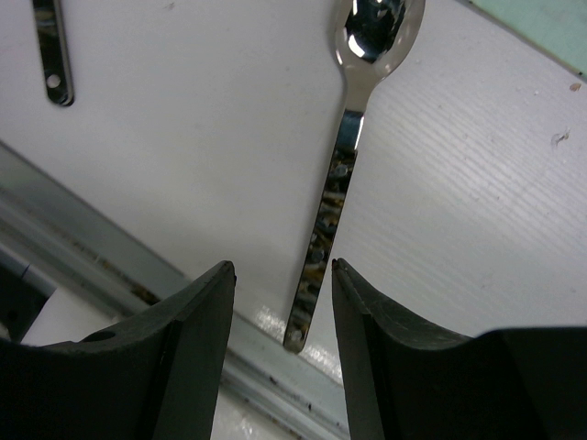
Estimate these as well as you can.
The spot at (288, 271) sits 20.0 cm from the camera.
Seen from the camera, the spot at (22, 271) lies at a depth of 20.5 cm.
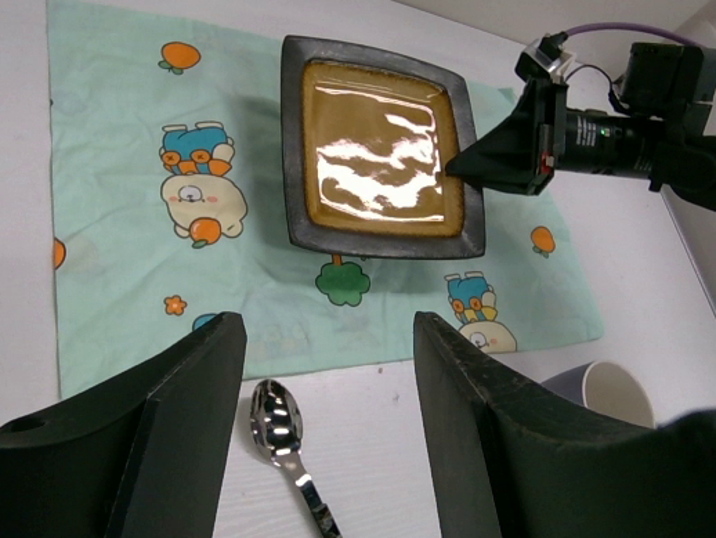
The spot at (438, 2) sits 72.5 cm from the camera.
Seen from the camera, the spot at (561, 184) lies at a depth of 71.5 cm.
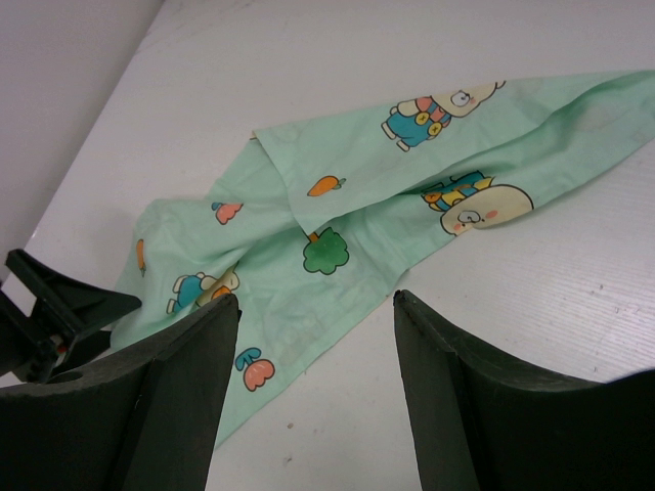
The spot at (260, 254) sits 41.5 cm from the camera.
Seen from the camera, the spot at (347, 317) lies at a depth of 35.8 cm.
